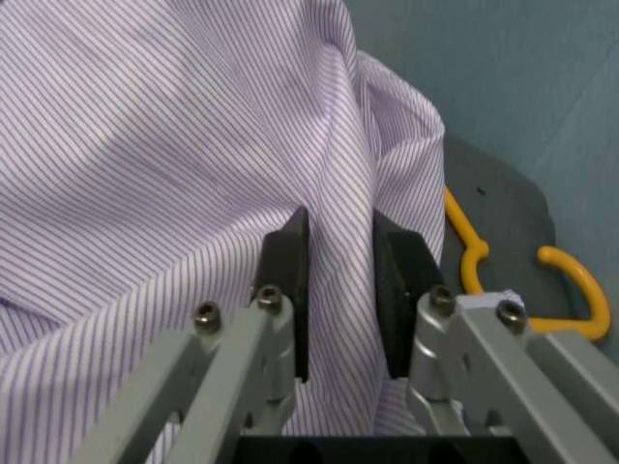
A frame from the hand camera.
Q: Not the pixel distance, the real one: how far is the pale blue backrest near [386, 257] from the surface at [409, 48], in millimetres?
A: I can't tell, because I don't see any pale blue backrest.
Q: Depth reading at the surface at [403, 176], in millimetres?
A: About 172 mm from the camera.
Q: Find the shirt. Give the pixel, then the depth in millimetres.
A: [175, 145], 150 mm
